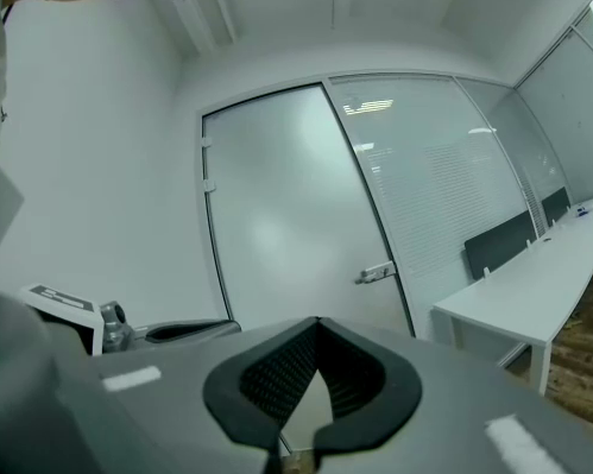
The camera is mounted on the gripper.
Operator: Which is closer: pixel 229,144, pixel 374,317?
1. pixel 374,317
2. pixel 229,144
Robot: 1. pixel 374,317
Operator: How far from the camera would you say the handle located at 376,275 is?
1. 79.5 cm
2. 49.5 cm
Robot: 1. 79.5 cm
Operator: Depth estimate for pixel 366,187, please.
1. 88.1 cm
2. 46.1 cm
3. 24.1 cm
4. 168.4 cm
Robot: 1. 88.1 cm
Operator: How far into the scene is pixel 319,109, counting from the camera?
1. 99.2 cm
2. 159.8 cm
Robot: 1. 99.2 cm
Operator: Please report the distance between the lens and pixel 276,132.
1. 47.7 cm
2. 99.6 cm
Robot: 2. 99.6 cm
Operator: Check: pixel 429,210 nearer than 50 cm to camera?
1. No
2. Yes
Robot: 1. No
